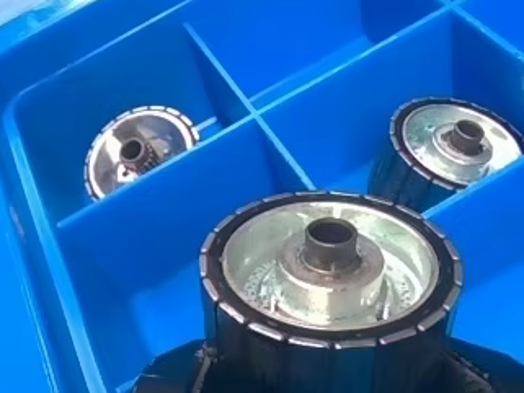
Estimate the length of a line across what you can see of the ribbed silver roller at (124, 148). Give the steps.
True span ≈ 3.1 cm
Edge pixels: (85, 171), (183, 115)
Span in the image = √((183 − 85)² + (171 − 115)²) = 113 px
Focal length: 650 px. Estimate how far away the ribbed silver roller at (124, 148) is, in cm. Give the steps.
Distance = focal length × true span ÷ span in the image = 650 × 3.1 ÷ 113 = 17.8 cm
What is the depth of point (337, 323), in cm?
8.6
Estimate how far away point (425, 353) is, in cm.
8.7
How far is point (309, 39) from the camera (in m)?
0.204
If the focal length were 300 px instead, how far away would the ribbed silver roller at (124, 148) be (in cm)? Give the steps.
Distance = focal length × true span ÷ span in the image = 300 × 3.1 ÷ 113 = 8.2 cm
